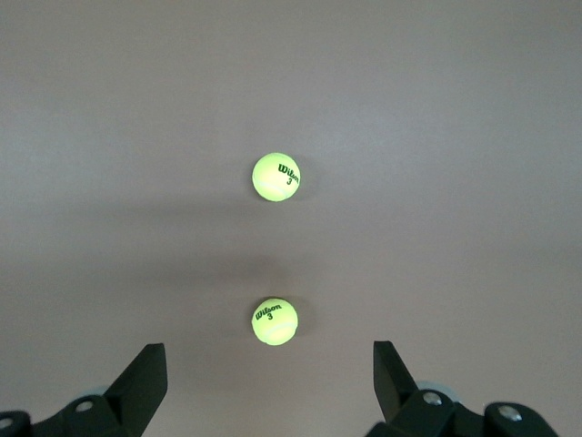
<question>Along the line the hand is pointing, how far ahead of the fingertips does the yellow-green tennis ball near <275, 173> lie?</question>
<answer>roughly 32.2 cm</answer>
